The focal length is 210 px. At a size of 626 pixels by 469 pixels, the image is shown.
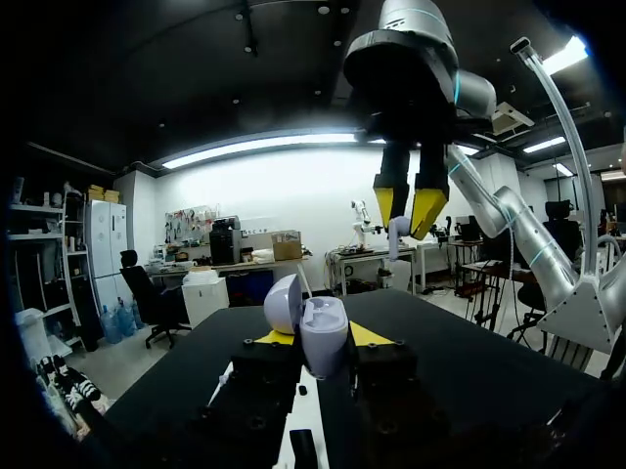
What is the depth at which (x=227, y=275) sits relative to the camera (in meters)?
2.631

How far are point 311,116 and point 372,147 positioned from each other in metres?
1.172

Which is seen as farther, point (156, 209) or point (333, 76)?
point (156, 209)

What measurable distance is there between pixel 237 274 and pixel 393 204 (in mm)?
2866

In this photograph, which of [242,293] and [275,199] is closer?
[242,293]

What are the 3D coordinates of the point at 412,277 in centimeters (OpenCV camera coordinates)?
(108.9, 40.9, 247.5)

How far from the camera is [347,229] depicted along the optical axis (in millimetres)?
3174

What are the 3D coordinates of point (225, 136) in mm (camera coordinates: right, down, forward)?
(-1665, -1798, 2733)

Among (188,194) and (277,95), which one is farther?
(188,194)

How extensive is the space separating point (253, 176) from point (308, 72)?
1839mm

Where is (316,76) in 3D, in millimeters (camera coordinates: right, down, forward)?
(-152, -2353, 2148)

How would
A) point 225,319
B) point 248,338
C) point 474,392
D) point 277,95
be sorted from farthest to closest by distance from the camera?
point 277,95, point 225,319, point 248,338, point 474,392

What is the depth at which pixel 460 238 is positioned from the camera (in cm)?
264.3

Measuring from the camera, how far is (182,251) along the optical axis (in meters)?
2.849

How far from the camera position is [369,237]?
9.424ft

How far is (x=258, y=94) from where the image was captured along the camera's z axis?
230.4 cm

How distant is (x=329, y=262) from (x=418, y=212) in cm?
279.5

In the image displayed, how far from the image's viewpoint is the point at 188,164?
2945 millimetres

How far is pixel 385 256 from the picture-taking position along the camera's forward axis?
2.331 m

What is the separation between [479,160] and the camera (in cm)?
359.4

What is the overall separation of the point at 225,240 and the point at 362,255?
1.779 m

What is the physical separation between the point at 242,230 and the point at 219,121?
6.217 ft

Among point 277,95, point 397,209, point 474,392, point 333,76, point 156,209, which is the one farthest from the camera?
point 156,209
